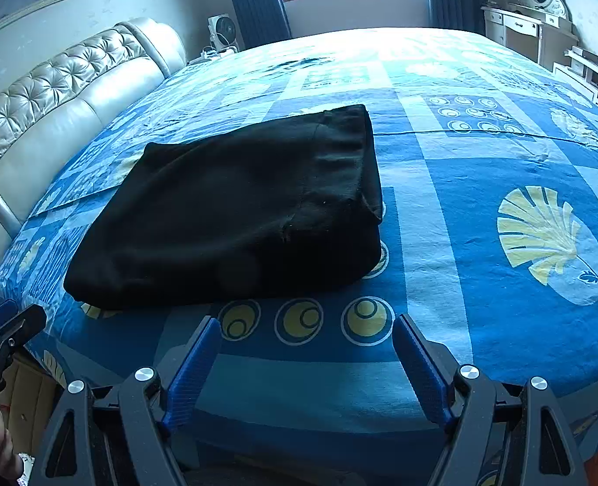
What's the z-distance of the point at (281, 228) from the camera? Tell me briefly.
From the lens, the point at (281, 228) is about 15.8 cm away.
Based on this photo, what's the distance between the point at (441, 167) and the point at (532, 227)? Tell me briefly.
A string stretched from the point at (441, 167) to the point at (532, 227) would measure 11.3 cm.
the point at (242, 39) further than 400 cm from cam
no
